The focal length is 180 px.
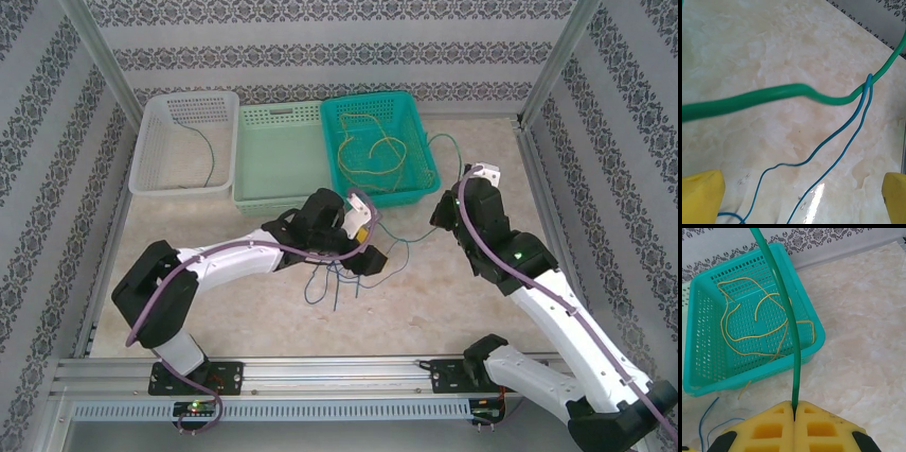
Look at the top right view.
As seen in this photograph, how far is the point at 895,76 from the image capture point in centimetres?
40.8

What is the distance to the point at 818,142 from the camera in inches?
10.31

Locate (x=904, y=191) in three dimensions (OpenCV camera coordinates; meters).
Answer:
(0.046, 0.033, 0.074)

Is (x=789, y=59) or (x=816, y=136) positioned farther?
(x=789, y=59)

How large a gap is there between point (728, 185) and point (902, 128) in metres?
0.316

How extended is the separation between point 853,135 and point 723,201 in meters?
0.199

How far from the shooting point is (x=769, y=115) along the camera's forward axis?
25.2 centimetres

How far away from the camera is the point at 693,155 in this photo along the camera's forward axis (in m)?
0.200

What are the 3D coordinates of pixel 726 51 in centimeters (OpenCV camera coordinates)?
(-9.9, -9.0, 27.4)

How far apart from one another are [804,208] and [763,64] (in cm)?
20.9

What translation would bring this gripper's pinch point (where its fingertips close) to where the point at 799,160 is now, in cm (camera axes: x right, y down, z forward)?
(0.3, 2.8, 14.6)

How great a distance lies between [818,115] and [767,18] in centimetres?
20.5

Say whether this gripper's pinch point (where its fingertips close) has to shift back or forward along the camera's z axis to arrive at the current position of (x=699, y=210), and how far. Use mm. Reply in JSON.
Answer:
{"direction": "back", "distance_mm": 18}

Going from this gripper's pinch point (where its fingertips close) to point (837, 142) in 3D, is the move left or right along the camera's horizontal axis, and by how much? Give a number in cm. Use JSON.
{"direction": "right", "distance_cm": 6.0}

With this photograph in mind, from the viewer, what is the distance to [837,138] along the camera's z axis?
0.276 metres

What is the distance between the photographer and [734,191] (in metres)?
0.199

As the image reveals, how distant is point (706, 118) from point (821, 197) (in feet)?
0.562

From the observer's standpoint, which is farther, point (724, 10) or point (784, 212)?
point (724, 10)

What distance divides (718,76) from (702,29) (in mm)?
85

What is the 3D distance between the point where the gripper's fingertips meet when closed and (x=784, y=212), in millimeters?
138

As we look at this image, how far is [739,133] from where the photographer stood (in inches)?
8.97

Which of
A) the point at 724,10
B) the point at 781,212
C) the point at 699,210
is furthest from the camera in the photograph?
the point at 724,10

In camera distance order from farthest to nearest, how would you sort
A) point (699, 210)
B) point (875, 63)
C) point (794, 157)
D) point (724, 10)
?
point (875, 63) > point (724, 10) > point (794, 157) > point (699, 210)

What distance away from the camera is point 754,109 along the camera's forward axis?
24.8 centimetres

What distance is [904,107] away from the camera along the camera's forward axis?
0.371 meters

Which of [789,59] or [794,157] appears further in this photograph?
[789,59]

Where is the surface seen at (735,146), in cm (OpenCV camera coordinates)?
(-6.9, 4.1, 21.9)
